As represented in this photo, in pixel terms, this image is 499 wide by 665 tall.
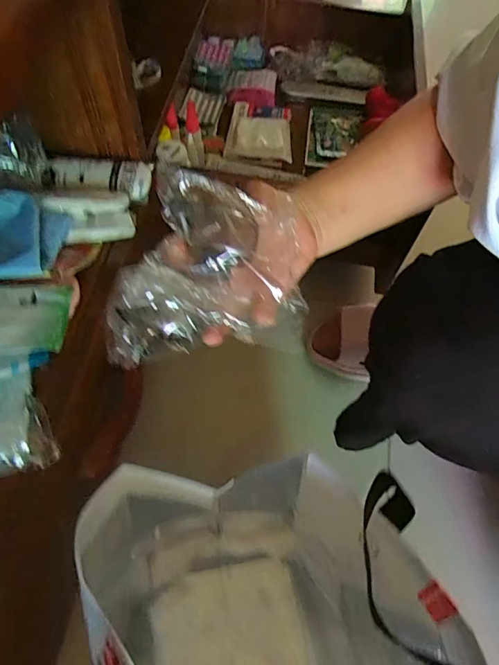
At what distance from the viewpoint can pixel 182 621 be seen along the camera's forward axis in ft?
1.476

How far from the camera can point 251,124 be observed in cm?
70.4

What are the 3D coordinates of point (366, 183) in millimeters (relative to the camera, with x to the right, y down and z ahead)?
(88, -112, 331)

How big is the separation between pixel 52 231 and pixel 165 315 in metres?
0.235

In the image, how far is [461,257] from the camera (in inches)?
21.35

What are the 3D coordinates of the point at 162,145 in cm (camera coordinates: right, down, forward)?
(-10.9, -23.4, 55.1)

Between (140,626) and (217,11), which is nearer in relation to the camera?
(140,626)

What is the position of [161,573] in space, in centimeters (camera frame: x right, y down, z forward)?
(-9.2, 25.3, 46.3)

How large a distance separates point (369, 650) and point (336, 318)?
402 mm

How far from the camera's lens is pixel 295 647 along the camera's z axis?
451 mm

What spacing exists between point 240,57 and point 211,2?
0.097m

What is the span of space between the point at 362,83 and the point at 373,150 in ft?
1.830

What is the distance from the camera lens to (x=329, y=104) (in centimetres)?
75.5

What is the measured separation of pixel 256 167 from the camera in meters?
0.675

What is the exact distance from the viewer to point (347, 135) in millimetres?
684

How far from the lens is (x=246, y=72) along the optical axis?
78.5 centimetres

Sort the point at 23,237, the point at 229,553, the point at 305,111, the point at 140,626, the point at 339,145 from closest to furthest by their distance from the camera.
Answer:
the point at 23,237 < the point at 140,626 < the point at 229,553 < the point at 339,145 < the point at 305,111

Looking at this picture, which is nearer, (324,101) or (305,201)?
(305,201)

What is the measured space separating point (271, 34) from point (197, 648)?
925mm

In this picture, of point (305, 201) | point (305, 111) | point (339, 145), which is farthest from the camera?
point (305, 111)

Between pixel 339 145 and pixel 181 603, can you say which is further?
pixel 339 145

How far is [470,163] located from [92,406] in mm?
367

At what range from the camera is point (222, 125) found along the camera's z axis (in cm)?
72.1
